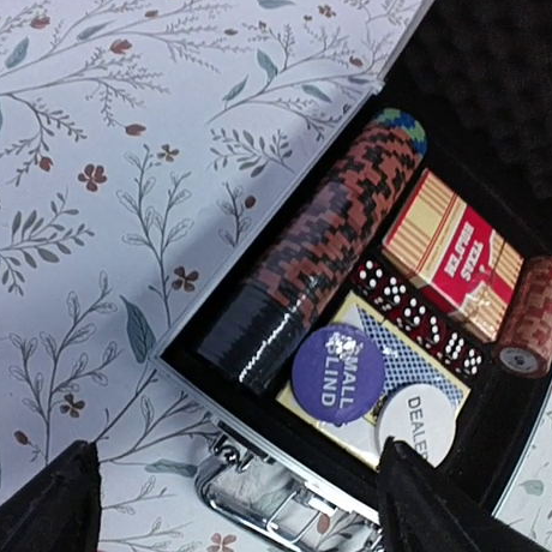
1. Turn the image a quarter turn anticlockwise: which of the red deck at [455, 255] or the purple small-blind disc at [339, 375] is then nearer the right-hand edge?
the purple small-blind disc
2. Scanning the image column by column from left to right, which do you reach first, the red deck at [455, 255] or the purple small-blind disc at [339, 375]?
the purple small-blind disc
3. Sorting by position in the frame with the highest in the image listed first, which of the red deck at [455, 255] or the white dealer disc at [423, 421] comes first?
the red deck
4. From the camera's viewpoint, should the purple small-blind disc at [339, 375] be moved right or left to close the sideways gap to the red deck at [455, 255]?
right
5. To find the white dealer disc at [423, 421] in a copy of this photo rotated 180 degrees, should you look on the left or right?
left
